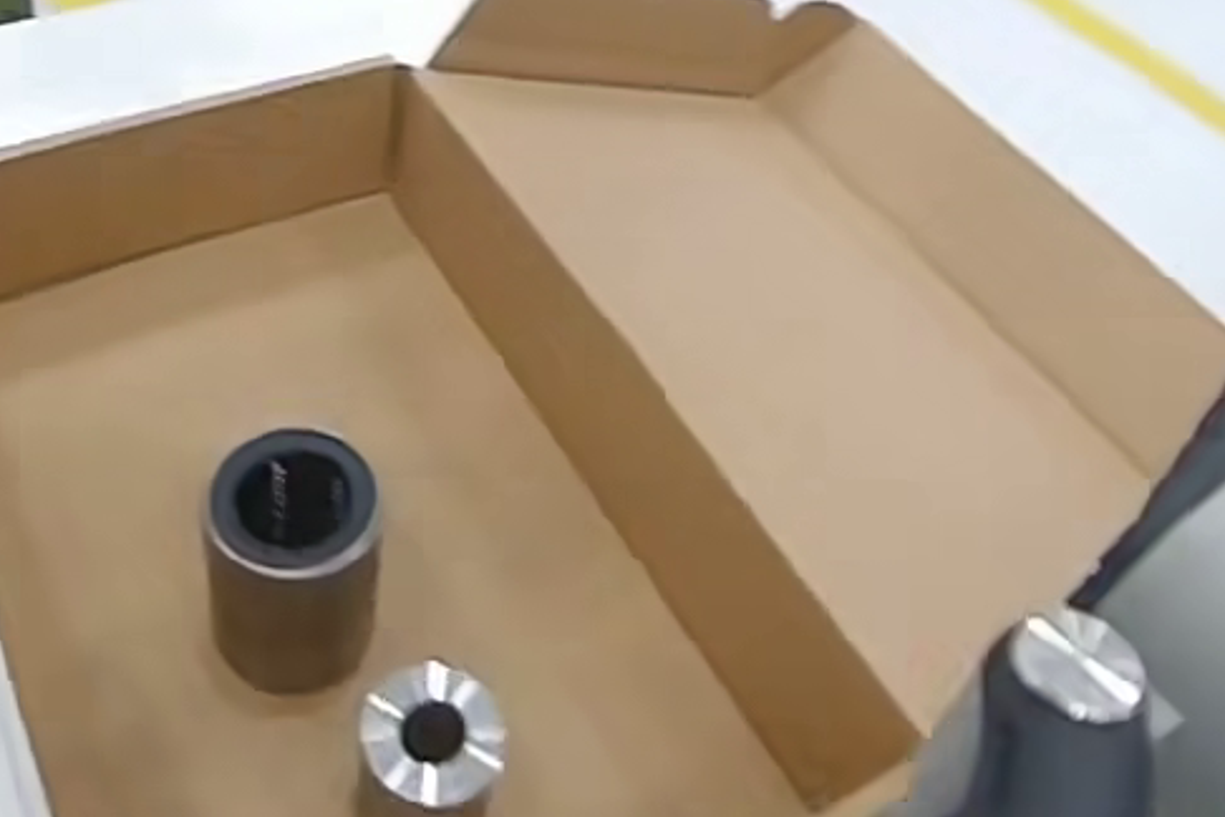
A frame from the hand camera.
Give me the longest visible dimension of the cylinder at [296, 500]. Measure in cm. Tell me briefly. Answer: The real-world length of the cylinder at [296, 500] comes to approximately 8.1cm.
Does the cylinder at [296, 500] stretch wider than 10cm? True or false? Answer: false
